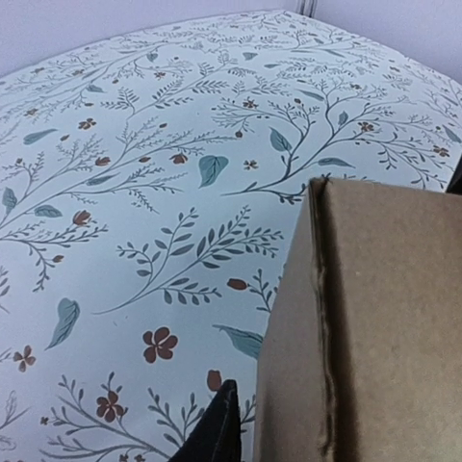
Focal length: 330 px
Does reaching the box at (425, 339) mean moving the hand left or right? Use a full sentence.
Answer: From the hand's current position, the box at (425, 339) is to the right.
